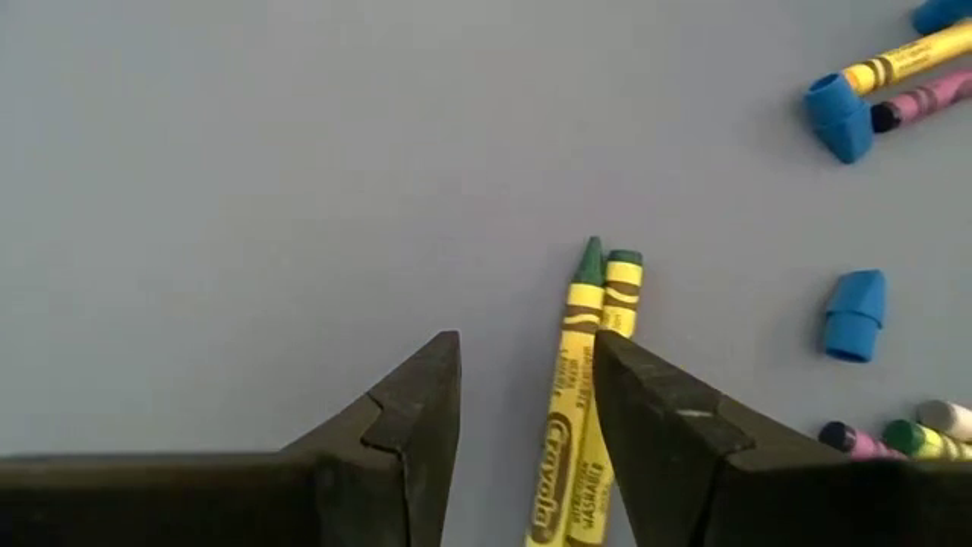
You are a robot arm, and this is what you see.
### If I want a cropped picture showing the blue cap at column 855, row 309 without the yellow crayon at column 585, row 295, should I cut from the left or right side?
Left.

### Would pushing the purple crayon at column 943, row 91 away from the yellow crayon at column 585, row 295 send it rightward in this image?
Yes.

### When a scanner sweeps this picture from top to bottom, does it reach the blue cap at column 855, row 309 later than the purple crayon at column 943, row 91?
Yes.

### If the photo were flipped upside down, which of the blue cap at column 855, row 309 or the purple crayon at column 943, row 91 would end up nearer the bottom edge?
The purple crayon.

